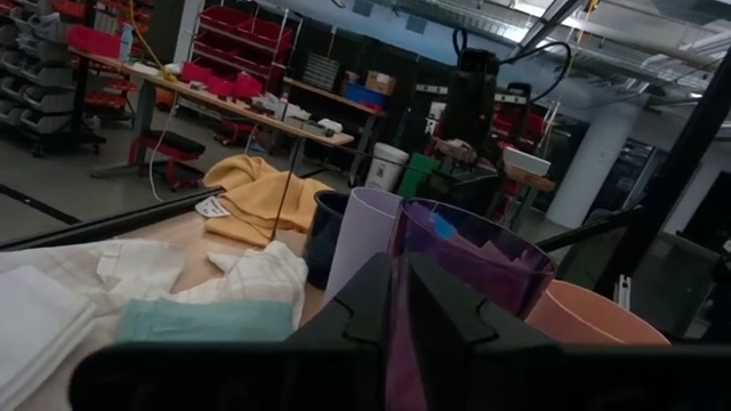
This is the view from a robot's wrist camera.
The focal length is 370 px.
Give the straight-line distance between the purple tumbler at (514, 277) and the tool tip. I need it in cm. 9.5
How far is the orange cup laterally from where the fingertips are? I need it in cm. 11.4 right
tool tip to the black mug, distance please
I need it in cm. 31.6
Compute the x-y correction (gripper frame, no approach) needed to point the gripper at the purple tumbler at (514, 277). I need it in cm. 6.1 right and 3.8 down
